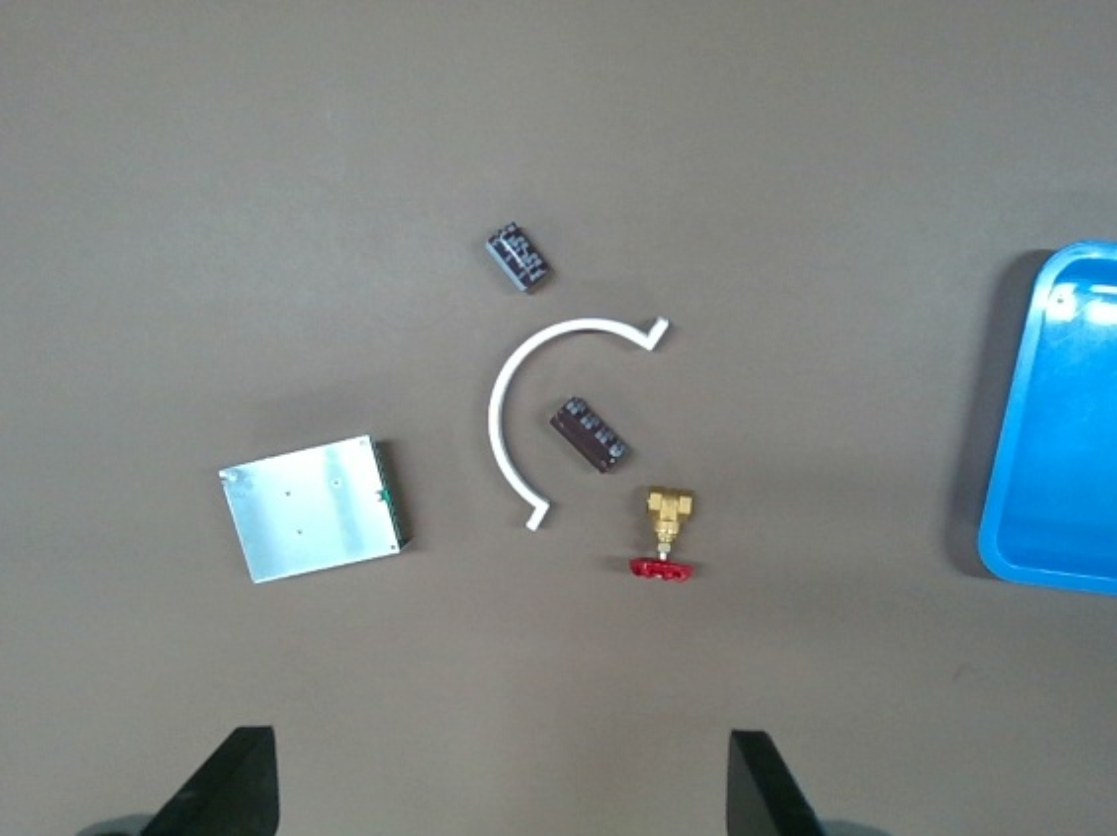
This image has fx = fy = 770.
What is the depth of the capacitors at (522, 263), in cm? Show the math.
Physical span ≈ 5.1 cm
Edge pixels: (497, 230), (537, 283)
Apparent span = √((537 - 497)² + (283 - 230)²) = 66 px
Depth = focal length × physical span / apparent span = 770 × 5.1 / 66 = 59.5 cm
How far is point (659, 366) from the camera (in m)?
0.621
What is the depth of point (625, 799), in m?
0.689
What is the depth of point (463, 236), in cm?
61.2
